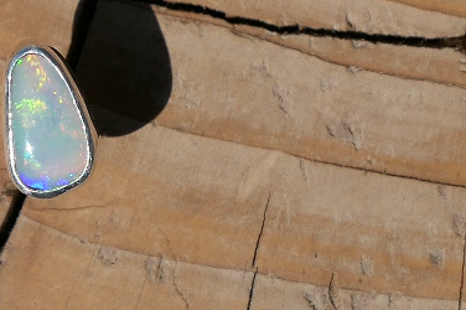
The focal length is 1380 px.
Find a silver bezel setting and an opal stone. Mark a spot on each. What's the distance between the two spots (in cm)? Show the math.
Silver bezel setting: at (78, 106), depth: about 13.8 cm
Opal stone: at (45, 125), depth: about 13.5 cm
Gap across the image: about 0.4 cm
Depth gap = 13.8 - 13.5 = 0.3 cm
Total distance = sqrt(gap across the image^2 + depth gap^2) = sqrt(0.4^2 + 0.3^2) = 0.5 cm
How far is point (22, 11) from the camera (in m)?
0.137
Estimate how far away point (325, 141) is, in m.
0.139
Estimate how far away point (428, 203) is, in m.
0.139
